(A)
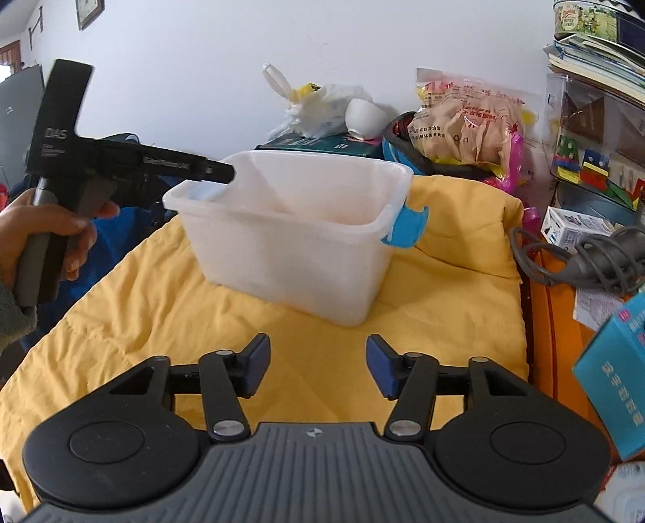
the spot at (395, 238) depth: 28.1 cm
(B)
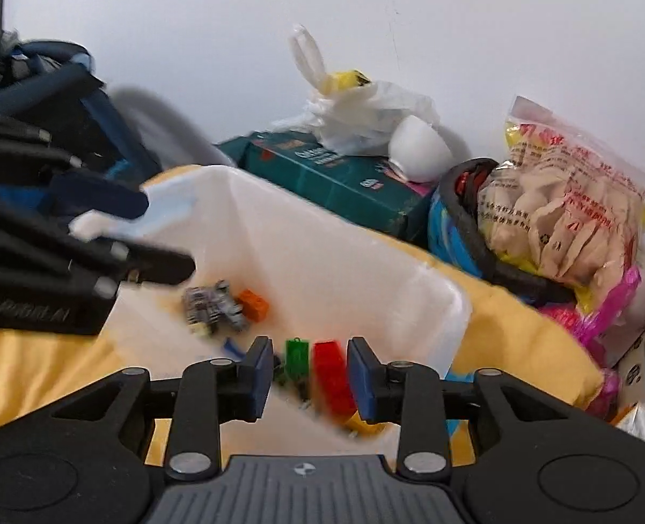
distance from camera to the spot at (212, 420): 7.0 cm
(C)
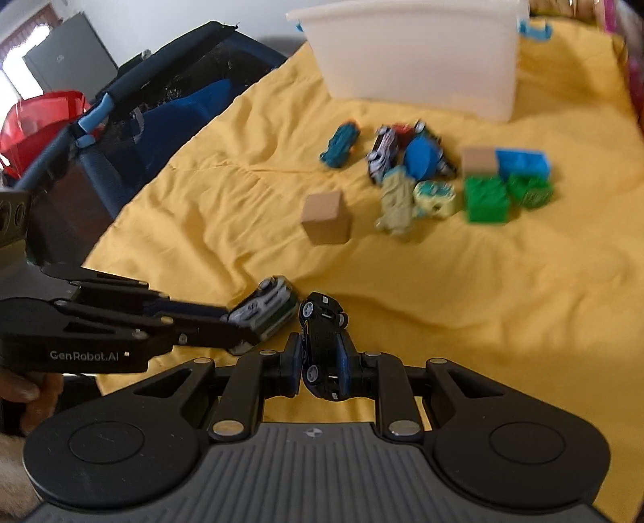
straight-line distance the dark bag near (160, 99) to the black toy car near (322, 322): 83.4 cm
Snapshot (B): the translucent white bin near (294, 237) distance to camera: 36.4 cm
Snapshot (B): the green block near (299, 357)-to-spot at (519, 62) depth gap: 10.7 cm
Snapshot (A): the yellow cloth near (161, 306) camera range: 36.9 cm
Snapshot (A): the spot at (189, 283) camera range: 40.6 cm
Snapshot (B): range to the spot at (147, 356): 28.8 cm
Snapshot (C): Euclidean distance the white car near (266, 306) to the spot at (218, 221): 13.4 cm
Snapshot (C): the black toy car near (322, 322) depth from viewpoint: 14.1 cm
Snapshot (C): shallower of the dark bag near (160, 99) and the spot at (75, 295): the spot at (75, 295)
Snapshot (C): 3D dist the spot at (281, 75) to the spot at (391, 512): 52.7 cm
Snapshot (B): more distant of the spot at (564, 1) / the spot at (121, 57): the spot at (121, 57)
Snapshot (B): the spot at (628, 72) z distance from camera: 38.3 cm
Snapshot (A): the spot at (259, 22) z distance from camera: 57.8 cm
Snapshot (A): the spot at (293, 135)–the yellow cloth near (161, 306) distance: 49.5 cm
